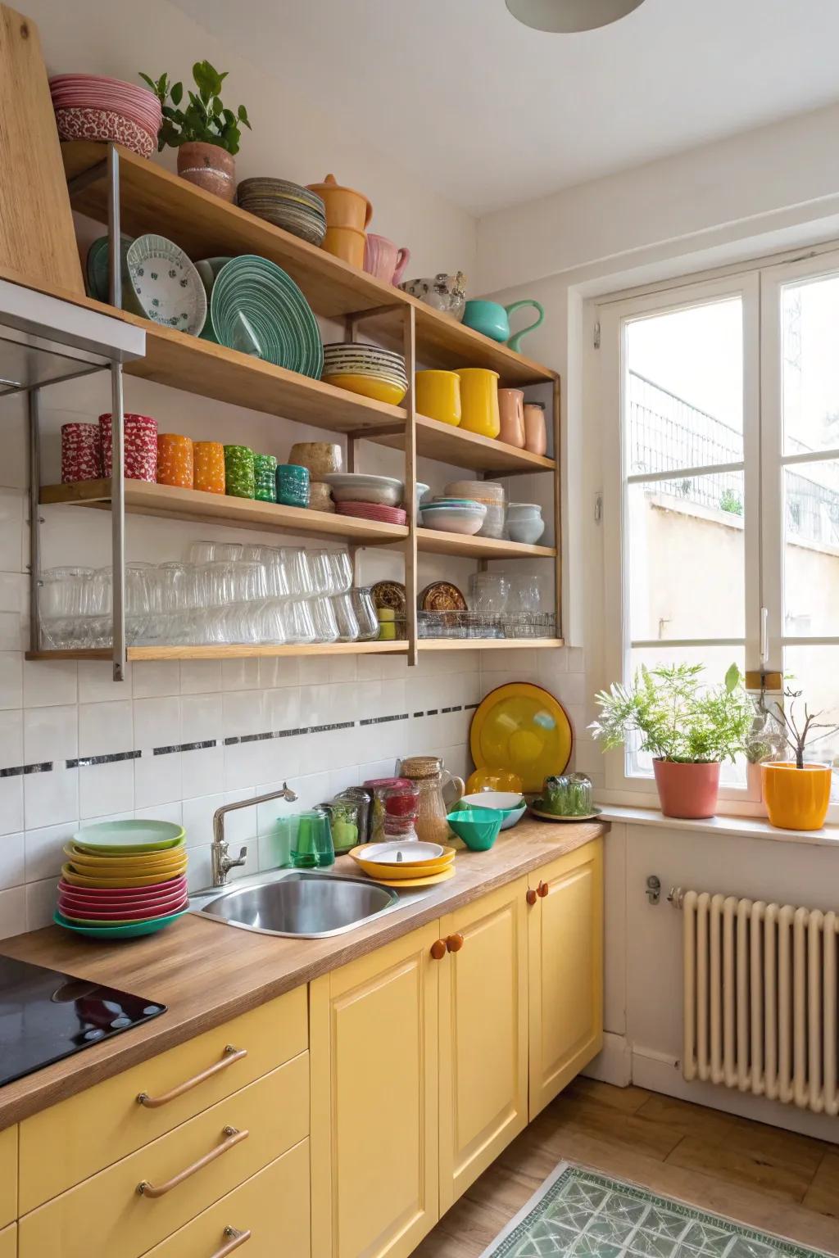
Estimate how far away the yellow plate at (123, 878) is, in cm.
164.7
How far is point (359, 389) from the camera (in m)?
2.227
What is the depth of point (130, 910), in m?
1.646
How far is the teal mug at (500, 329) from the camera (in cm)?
275.6
